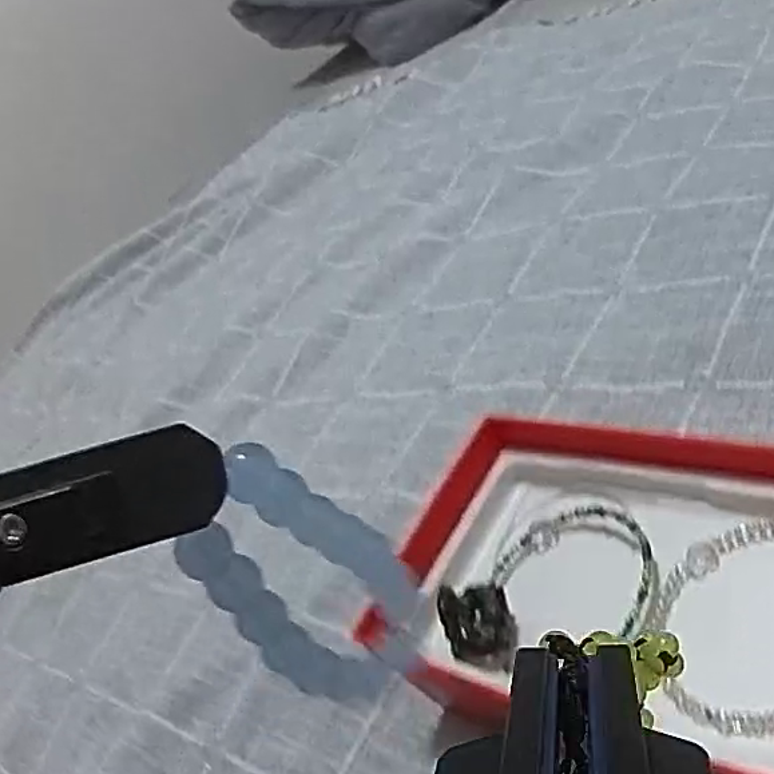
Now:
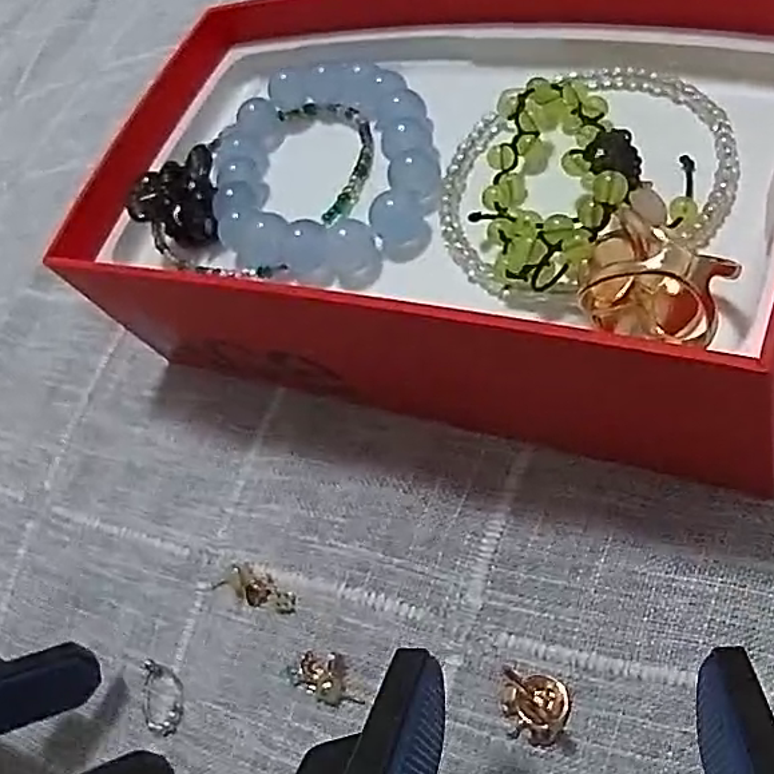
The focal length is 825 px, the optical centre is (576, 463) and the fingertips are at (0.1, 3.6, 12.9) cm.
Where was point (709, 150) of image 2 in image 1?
out of view
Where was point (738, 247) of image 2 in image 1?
out of view
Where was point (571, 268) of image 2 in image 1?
out of view
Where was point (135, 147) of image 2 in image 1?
[427, 540]
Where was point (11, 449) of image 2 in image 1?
[294, 755]
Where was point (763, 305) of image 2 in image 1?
out of view
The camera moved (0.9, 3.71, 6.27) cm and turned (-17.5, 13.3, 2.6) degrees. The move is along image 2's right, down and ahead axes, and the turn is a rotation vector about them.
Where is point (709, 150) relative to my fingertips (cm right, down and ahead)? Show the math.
In image 1: out of view, so can't triangulate
Depth by eye ≈ 16.5 cm
Right of the camera ≈ 2.8 cm
Down from the camera ≈ -6.7 cm
Offset = (right, down, depth) − fingertips = (2.8, -6.7, 16.5) − (0.1, 3.6, 12.9) = (2.7, -10.3, 3.6) cm
Between the fingers? no
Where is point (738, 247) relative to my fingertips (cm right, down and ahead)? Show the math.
In image 1: out of view, so can't triangulate
Depth by eye ≈ 15.3 cm
Right of the camera ≈ 3.1 cm
Down from the camera ≈ -4.2 cm
Offset = (right, down, depth) − fingertips = (3.1, -4.2, 15.3) − (0.1, 3.6, 12.9) = (3.0, -7.8, 2.4) cm
Between the fingers? no
